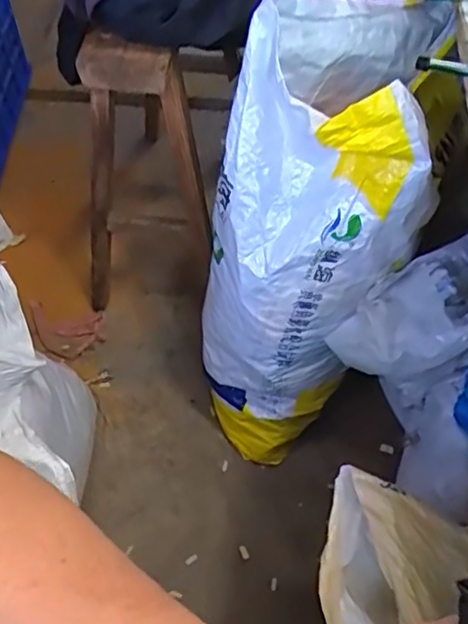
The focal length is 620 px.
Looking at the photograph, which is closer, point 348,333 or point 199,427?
point 348,333

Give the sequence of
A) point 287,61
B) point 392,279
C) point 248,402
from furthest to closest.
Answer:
point 248,402 > point 392,279 > point 287,61

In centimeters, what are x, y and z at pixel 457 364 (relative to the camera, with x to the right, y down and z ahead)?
(33.8, 8.0, 93.4)

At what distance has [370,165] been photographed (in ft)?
2.620

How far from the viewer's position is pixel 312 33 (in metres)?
0.858

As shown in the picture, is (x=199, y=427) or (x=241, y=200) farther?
(x=199, y=427)

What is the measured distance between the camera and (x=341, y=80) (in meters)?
0.935

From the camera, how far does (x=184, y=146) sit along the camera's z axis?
115.7 cm

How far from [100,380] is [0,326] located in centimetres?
49.7

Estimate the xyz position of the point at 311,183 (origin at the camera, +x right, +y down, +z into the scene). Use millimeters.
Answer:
(108, -178, 881)

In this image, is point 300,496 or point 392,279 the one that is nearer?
point 392,279

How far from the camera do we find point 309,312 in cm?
95.4

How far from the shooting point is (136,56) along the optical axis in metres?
0.977

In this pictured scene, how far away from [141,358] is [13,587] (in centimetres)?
131.5

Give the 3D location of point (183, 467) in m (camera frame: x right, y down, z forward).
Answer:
(-0.107, 0.332, 1.290)

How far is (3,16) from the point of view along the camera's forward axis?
75.20 inches

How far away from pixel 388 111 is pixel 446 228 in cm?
30.3

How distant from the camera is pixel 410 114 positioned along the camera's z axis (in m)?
0.736

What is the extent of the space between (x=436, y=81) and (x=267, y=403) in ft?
2.005

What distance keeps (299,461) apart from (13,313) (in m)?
0.644

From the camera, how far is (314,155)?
2.875 feet

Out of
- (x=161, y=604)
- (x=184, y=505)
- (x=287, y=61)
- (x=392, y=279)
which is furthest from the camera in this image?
(x=184, y=505)

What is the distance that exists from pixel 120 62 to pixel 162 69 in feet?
0.230
